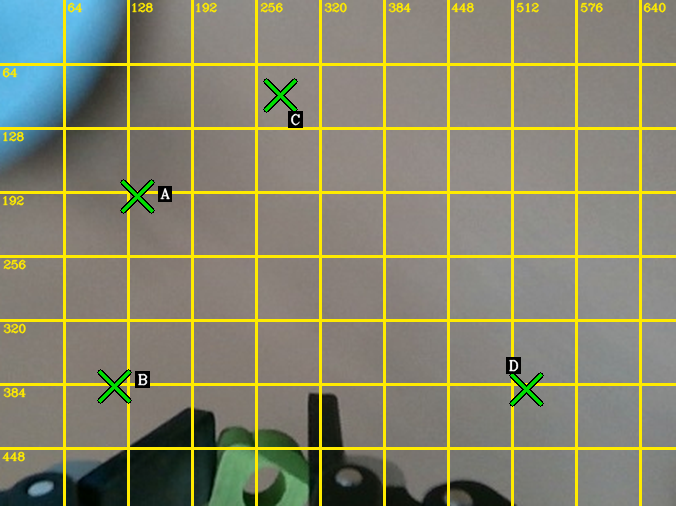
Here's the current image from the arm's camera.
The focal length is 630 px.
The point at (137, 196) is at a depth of 10.2 inches.
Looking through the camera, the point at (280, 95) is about 9.9 inches away.
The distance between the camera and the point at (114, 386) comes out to 11.1 inches.
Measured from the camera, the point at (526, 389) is 11.6 inches away.
